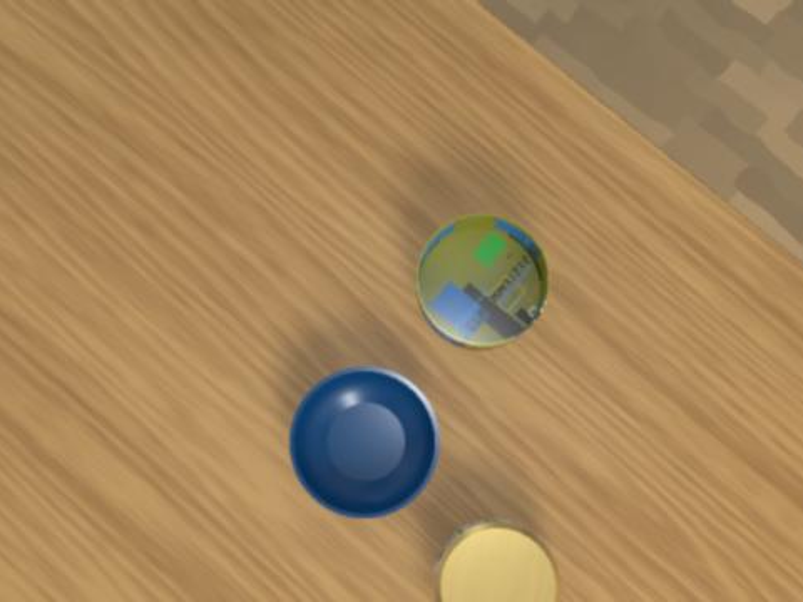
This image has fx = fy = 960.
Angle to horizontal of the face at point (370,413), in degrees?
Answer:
0°
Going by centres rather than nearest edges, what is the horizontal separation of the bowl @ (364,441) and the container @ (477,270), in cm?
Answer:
13.8 cm
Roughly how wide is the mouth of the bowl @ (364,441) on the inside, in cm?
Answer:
9.7 cm
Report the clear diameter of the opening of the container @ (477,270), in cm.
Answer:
9.0 cm
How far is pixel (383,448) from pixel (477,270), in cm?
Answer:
14.7 cm
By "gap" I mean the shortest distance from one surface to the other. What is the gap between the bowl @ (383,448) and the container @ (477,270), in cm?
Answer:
4.0 cm
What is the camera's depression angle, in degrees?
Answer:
82°
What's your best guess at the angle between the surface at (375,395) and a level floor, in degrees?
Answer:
29°
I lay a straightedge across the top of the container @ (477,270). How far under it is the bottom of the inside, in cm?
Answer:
3.8 cm
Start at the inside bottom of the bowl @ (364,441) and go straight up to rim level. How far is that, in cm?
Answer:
2.6 cm
